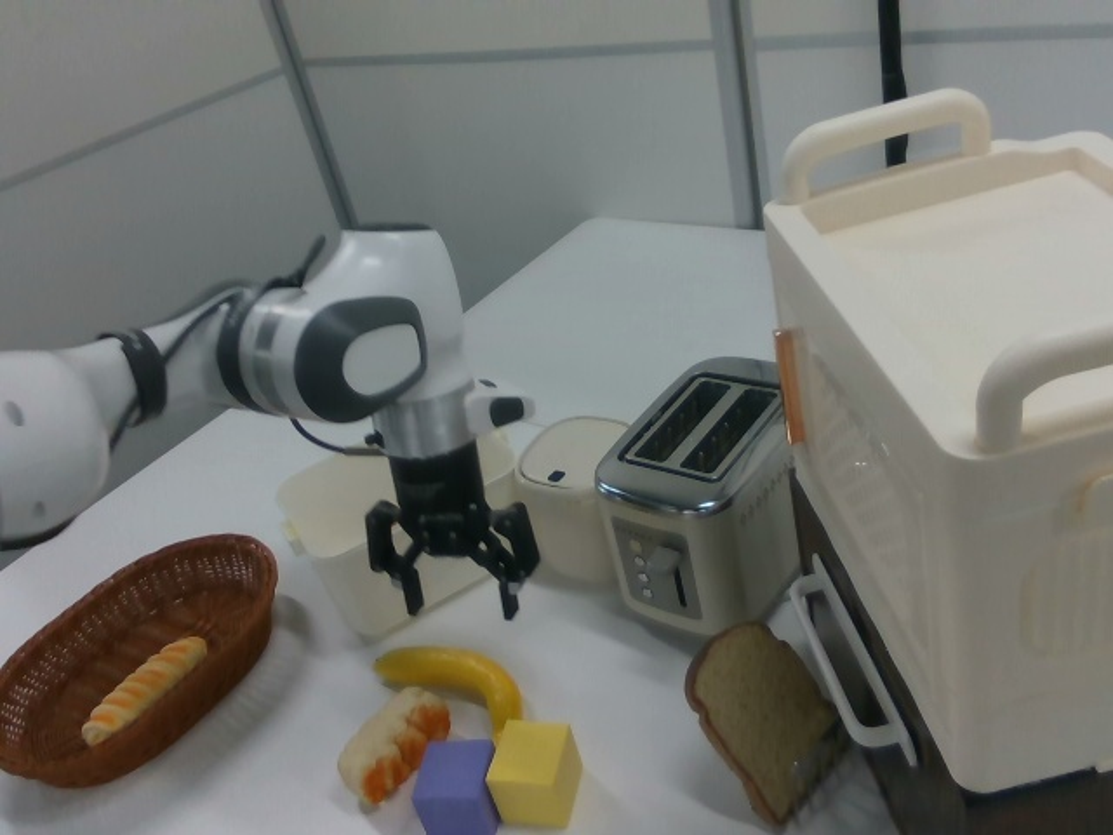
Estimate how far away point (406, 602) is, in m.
0.93
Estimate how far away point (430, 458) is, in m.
0.86
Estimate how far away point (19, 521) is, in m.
0.57
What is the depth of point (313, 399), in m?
0.73
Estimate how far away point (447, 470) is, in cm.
84.5
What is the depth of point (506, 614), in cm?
90.5
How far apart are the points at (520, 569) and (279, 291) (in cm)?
29.9
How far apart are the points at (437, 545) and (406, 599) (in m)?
0.07
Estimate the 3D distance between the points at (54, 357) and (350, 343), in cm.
18.8
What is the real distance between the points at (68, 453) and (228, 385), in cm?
20.7
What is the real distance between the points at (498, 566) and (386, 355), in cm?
22.9
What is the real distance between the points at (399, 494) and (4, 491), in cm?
35.4
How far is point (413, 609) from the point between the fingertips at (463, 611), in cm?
4.5
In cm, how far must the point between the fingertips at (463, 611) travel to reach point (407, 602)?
5.0
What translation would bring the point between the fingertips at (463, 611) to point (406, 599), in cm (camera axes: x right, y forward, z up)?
-5.1, 0.0, 1.1
